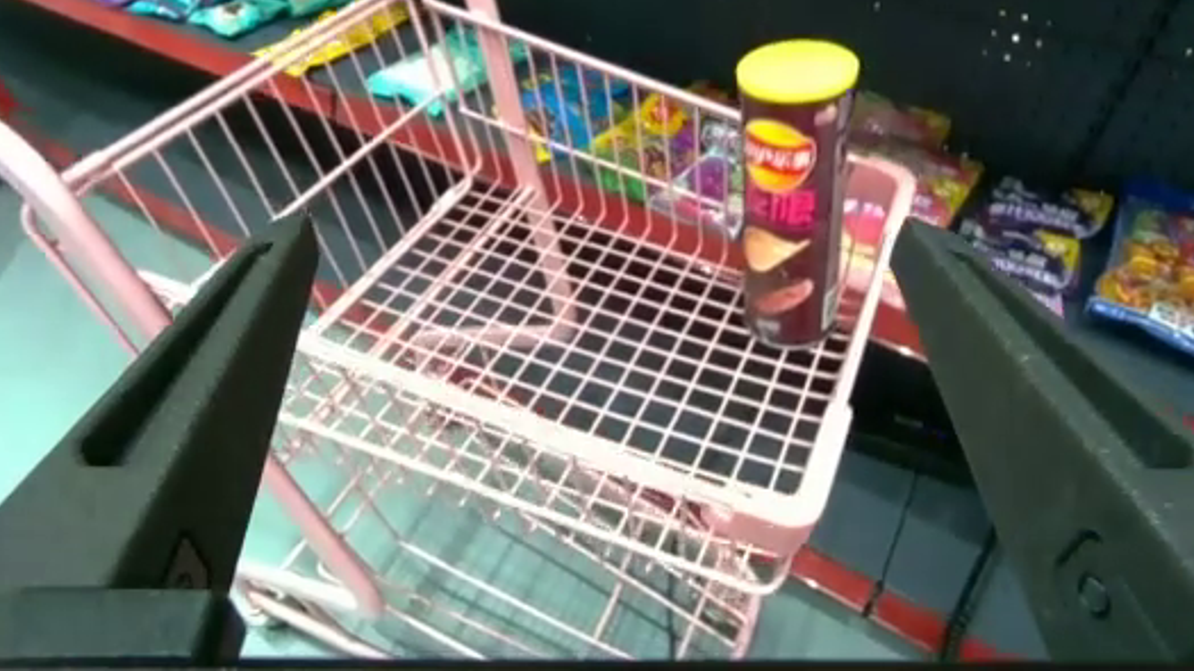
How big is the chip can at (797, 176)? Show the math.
Actual span ≈ 21.5 cm
Opposite edges: (797, 39), (797, 346)
Apparent span = 346 - 39 = 307 px
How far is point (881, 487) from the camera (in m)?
1.007
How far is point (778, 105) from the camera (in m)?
0.428
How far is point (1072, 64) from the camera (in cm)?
76.1
